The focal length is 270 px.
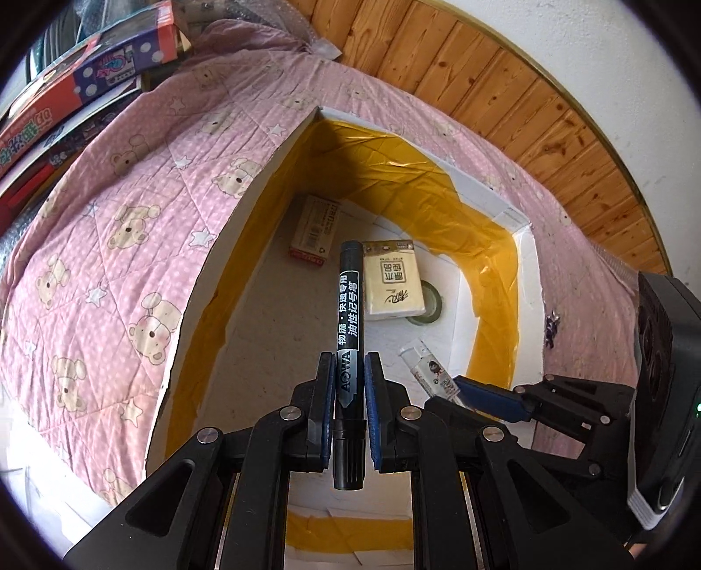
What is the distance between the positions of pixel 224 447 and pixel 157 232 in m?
0.247

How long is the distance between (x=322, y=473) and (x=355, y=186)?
0.271 m

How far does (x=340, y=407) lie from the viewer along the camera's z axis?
0.364ft

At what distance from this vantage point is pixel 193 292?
0.364 ft

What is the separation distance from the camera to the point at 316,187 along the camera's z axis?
0.268 metres

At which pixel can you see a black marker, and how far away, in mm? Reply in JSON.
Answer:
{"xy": [348, 307], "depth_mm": 137}

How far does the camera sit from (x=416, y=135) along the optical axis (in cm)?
39.4

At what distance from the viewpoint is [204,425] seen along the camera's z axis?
7.29 inches

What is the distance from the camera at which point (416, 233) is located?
288 mm

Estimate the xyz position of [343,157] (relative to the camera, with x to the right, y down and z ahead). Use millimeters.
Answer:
(-3, -119, 222)

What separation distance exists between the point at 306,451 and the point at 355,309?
8.0 cm

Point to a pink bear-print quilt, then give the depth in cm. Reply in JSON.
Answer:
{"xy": [131, 228], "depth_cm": 21.4}

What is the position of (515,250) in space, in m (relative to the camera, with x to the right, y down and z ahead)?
(0.165, -0.040, 0.225)

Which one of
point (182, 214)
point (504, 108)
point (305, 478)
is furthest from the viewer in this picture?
point (504, 108)

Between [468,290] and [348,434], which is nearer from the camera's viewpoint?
[348,434]

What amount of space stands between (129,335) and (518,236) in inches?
14.97

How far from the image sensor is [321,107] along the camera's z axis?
0.177 m

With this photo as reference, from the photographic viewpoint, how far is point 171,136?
0.853ft

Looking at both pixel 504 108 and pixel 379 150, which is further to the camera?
pixel 504 108
